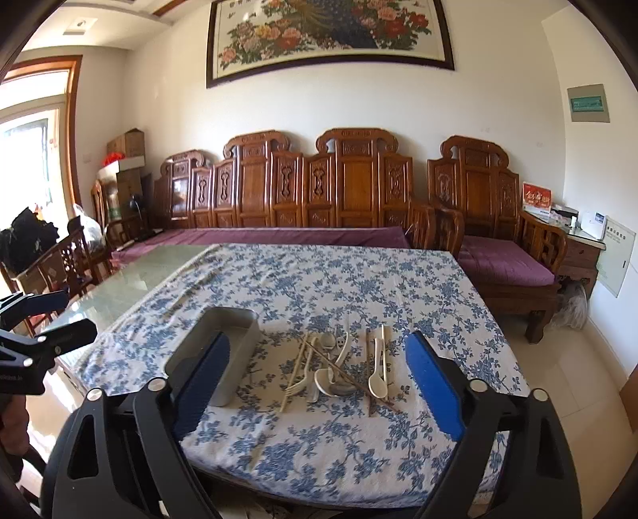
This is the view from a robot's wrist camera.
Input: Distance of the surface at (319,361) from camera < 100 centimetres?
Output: Yes.
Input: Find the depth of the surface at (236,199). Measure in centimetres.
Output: 166.3
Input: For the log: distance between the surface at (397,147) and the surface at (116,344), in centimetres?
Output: 169.8
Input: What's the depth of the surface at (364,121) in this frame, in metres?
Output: 1.371
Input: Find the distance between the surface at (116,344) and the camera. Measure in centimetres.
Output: 43.6
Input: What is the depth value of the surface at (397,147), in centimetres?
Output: 139.1
